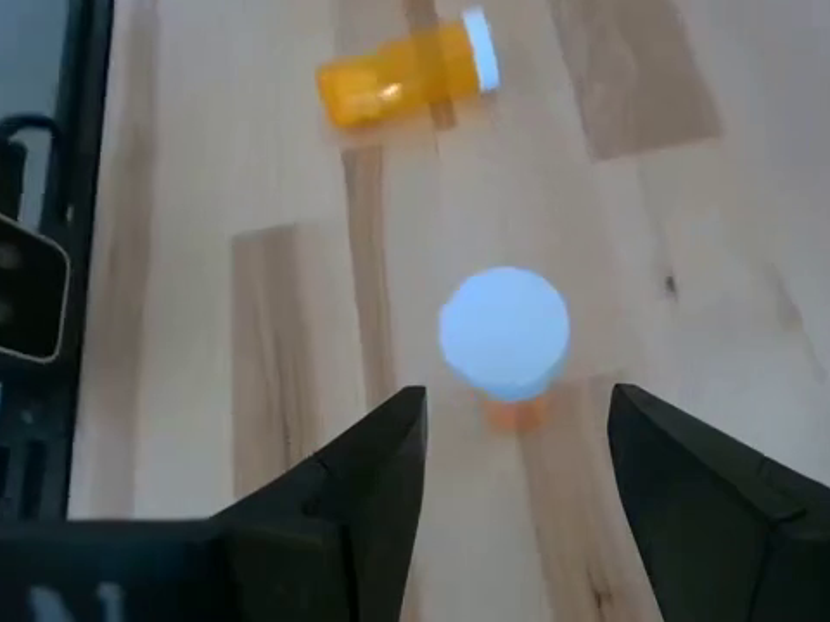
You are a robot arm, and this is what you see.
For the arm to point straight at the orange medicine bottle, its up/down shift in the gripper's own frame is 7 cm up.
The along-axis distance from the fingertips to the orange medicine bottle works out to 12 cm.
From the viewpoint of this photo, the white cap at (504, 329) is 11 cm away.
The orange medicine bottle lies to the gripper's left.
